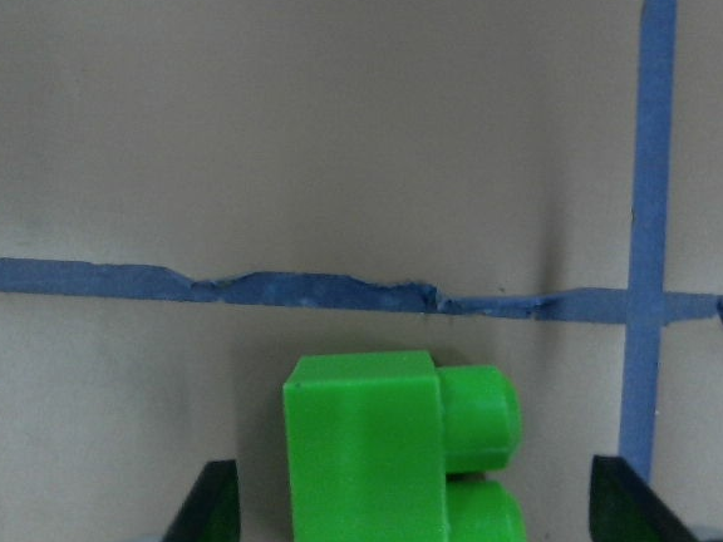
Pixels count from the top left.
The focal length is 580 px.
Input: The surface at (422, 201) is how far from the camera, in centimeters?
Output: 17.1
Input: Estimate depth: the surface at (326, 233). Measure in centimeters.
Output: 17.3
Input: How far off is the surface at (468, 522) from whoever took this picture, in centimeters?
Output: 14.8
Input: Is the surface at (447, 138) in excess of 30 centimeters from the lens? Yes or no?
Output: no
Input: Depth to the surface at (683, 126), please. Measure in centimeters.
Output: 16.6
Input: What depth does the camera see the surface at (672, 296) at, in centimeters?
Output: 16.9
